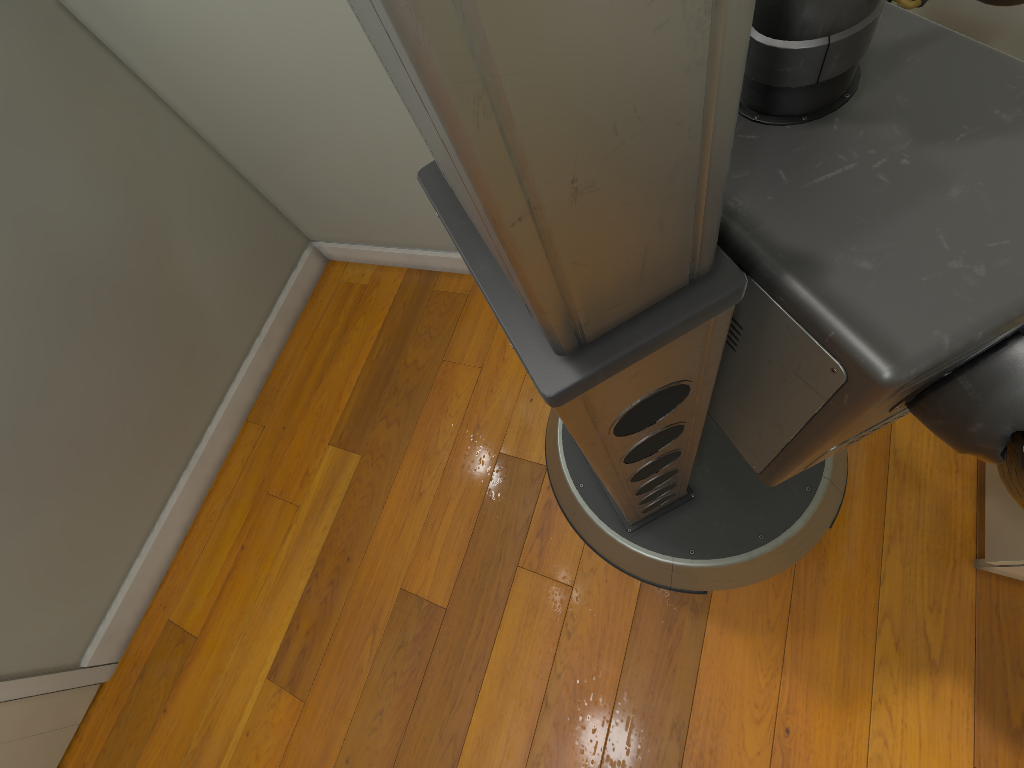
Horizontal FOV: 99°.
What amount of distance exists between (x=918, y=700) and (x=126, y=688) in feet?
6.282

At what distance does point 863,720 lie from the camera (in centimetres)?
78.9

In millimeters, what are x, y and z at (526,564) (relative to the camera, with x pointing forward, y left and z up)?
(1066, -35, -436)

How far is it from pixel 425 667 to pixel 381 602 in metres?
0.194

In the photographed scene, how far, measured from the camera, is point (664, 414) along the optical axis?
0.334 metres

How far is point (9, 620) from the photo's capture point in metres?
1.080

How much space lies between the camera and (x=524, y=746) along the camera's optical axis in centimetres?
92.7

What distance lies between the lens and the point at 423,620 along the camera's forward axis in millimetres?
1089

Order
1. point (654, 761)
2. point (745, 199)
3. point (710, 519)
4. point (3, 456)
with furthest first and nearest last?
point (3, 456), point (654, 761), point (710, 519), point (745, 199)

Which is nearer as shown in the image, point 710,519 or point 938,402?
point 938,402

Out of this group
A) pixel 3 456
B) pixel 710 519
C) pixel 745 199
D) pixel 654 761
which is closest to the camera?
pixel 745 199

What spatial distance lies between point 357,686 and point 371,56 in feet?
4.548

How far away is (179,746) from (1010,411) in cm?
173.1

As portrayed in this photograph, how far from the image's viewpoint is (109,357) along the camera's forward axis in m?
1.162

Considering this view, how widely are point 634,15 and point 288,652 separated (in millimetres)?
1459

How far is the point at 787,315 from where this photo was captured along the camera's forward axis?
232 millimetres

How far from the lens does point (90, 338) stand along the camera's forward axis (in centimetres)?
111.9

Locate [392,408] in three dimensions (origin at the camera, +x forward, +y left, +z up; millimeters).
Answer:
(1361, 368, -75)

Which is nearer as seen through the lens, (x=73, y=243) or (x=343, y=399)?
(x=73, y=243)

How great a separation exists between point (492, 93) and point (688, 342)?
17.7 cm

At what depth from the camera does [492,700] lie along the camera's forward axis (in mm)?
977

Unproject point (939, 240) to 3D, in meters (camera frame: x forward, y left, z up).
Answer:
(0.209, -0.202, 0.068)

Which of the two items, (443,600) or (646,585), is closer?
(646,585)
